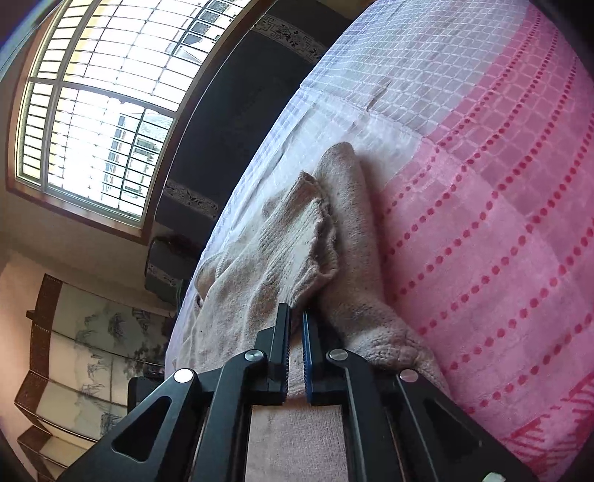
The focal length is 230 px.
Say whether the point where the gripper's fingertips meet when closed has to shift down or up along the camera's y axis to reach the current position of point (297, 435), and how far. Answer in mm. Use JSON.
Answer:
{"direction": "down", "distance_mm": 72}

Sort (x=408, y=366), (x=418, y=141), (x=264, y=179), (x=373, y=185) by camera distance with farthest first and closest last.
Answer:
1. (x=264, y=179)
2. (x=373, y=185)
3. (x=418, y=141)
4. (x=408, y=366)

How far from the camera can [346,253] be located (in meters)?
0.108

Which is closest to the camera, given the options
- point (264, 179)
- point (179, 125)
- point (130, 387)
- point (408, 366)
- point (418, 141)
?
point (408, 366)

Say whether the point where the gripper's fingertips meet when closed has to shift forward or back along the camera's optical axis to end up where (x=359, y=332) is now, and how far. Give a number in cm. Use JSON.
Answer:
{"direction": "back", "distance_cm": 4.0}

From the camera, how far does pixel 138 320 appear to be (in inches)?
68.94

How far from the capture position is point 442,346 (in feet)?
0.231

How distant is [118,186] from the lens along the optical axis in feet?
4.592

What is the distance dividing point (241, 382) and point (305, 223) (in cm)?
9.3

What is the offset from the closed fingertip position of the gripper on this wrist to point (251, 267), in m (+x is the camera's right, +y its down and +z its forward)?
(-0.036, -0.026, 0.048)

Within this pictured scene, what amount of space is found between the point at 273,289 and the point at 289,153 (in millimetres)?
184

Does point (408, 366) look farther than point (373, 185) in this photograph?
No

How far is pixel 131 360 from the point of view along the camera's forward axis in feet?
5.029

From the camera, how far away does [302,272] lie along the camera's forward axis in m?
0.114

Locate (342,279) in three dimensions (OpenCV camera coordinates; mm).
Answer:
(21, 12, 103)

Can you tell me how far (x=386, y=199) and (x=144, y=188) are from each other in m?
1.939

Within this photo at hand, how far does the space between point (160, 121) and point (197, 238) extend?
2.943 feet

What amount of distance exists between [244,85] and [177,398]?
1.153 m

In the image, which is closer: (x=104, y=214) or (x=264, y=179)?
(x=264, y=179)

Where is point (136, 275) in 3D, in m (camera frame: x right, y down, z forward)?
(-1.480, 0.205, 1.742)

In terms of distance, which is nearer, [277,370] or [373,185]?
[277,370]

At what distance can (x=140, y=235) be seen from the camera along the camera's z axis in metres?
1.517

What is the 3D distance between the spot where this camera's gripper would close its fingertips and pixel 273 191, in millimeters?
171

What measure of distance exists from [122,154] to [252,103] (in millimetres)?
1168

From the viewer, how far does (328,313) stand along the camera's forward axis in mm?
102

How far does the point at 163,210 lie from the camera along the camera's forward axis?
126.1 centimetres

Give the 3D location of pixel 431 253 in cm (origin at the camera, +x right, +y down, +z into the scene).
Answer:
(5.8, 0.0, 8.7)
